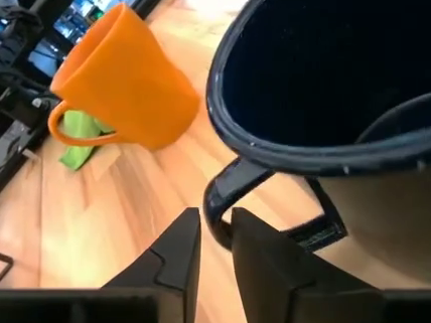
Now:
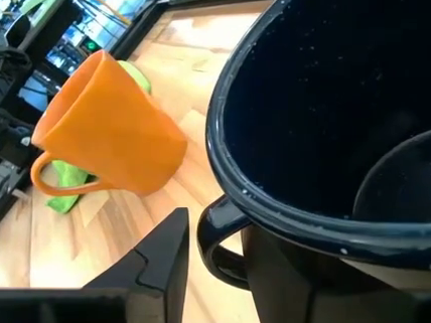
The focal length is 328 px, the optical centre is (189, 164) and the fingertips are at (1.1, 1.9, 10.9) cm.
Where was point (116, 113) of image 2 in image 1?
[133, 64]
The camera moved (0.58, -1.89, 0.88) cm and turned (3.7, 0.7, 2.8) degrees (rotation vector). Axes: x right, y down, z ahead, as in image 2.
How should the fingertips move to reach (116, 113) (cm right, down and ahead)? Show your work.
Same point in image 1: (133, 64)
Lens distortion: small
Corrected for the turn = (133, 64) rotated by (-3.7, -0.7, -2.8) degrees = (126, 89)
Shift in y = 89 - 113 = -24 px
Pixels from centre = 89 - 164 = -75 px
Depth = (focal length · move down - pixels from centre · move ahead) / shift = (328 · (-1.89) - (-75) · 0.88) / (-24) = (-619.92 - (-66)) / (-24) = -553.92 / (-24) = 23.1 cm
Right of the camera = (x - centre x) · depth / focal length = (116 - 189) · 23.1 / 328 = -5.1 cm
Down from the camera = (y - centre y) · depth / focal length = (113 - 164) · 23.1 / 328 = -3.6 cm
From the fingertips = (right, down, depth) - fingertips = (-5.1, -3.6, 23.1) - (1.1, 1.9, 10.9) = (-6.2, -5.5, 12.2) cm
Is that point where the fingertips would close? no
